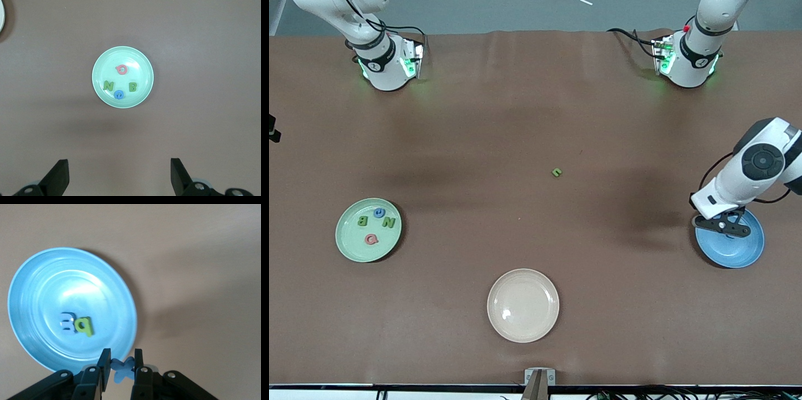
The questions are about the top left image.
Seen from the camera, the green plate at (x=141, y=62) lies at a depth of 563 millimetres.
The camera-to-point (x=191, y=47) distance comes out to 558 millimetres.
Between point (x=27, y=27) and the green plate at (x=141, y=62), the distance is 392 millimetres.
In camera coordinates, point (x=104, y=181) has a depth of 642 millimetres.
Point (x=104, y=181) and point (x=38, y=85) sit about 418 millimetres from each other.
